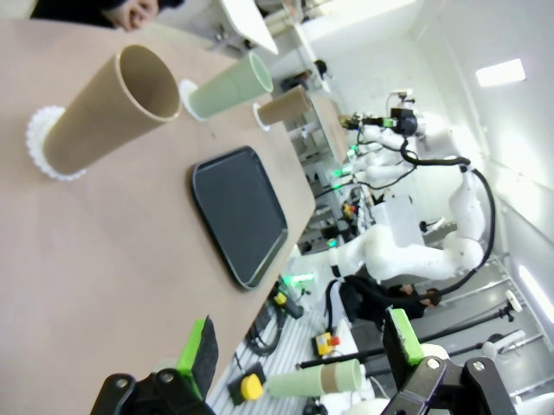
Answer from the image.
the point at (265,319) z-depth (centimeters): 88.0
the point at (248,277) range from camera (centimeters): 60.3
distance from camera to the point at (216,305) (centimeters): 49.7
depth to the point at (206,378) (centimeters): 10.7
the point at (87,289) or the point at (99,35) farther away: point at (99,35)
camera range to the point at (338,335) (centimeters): 125.0
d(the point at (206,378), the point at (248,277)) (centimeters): 50.1
